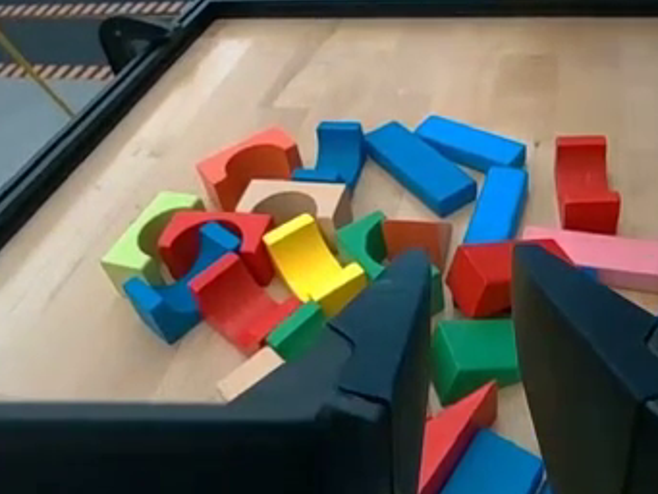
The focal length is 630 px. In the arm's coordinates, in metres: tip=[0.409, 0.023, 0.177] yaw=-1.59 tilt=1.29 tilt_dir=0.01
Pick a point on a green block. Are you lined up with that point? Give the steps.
Green block: at (473, 342)
Where the gripper would land, going straight down: below the picture
Gap right in the picture: about 0.003 m
Gap up in the picture: about 0.113 m
Picture right, in the arm's axes = (cos(yaw), sin(yaw)) = (cos(-1.59), sin(-1.59)) = (-0.019, -1.000)
Picture up, in the arm's axes = (-sin(yaw), cos(yaw)) = (1.000, -0.019)
Move = gap right * picture right + gap up * picture up = 0.003 * (-0.019, -1.000) + 0.113 * (1.000, -0.019) = (0.113, -0.005) m
New position = tip + move = (0.409, 0.023) + (0.113, -0.005) = (0.522, 0.018) m
Distance to move = sqrt(0.113^2 + (-0.005)^2) = 0.113 m
Lined up (within 0.02 m)? 0.113 >= 0.02, so no
